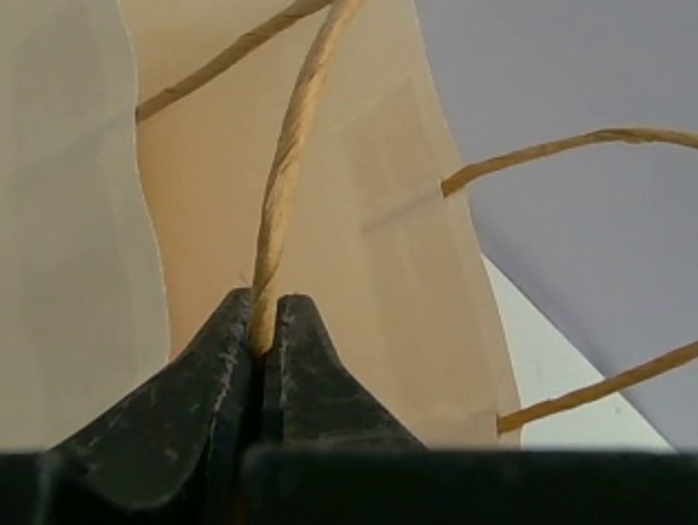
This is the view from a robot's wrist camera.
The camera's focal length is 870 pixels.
From the camera's viewpoint, the closer of pixel (504, 32) and pixel (78, 165) is pixel (78, 165).
In camera coordinates, pixel (612, 196) has a depth of 74.9 centimetres.
Pixel (34, 229) lies at roughly 21.3 centimetres from the camera.
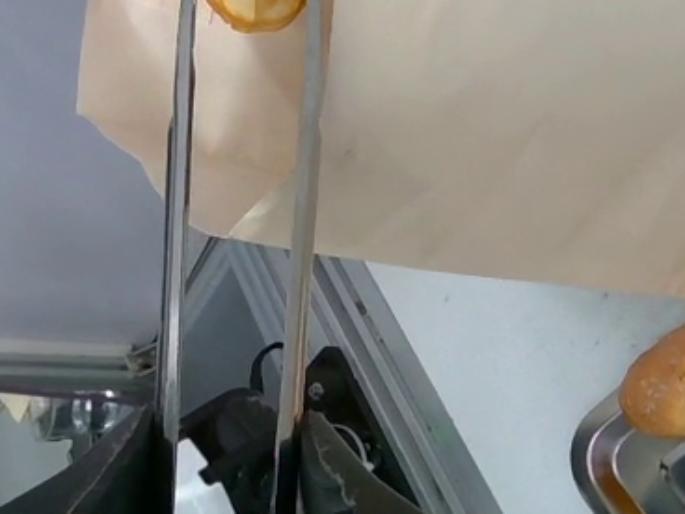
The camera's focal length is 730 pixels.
From the camera's viewpoint, the closer of pixel (345, 401) and pixel (460, 399) is pixel (460, 399).
In camera coordinates, pixel (488, 317) has a depth of 50.5 centimetres.
Pixel (116, 226) lies at roughly 71.9 centimetres from the camera.
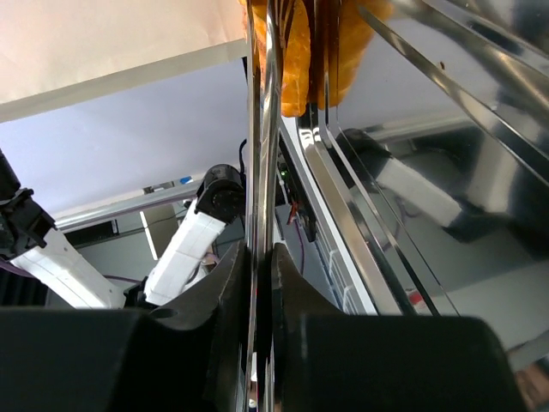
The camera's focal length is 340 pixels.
From the camera's viewpoint, the closer of pixel (447, 148) and pixel (171, 149) is pixel (447, 148).
In camera coordinates, pixel (370, 29) has a depth of 15.7 centimetres.
Pixel (7, 295) lies at roughly 290.2 centimetres from the camera.
